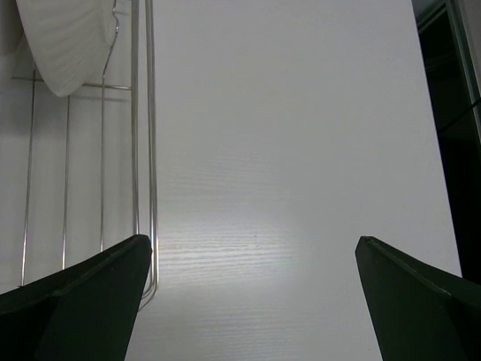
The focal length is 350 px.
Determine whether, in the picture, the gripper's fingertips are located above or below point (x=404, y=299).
above
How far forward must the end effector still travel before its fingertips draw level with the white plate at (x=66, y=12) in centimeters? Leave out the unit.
15.1
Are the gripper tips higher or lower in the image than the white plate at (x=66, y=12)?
lower
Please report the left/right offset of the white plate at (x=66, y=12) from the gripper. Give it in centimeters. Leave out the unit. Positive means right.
-11.7
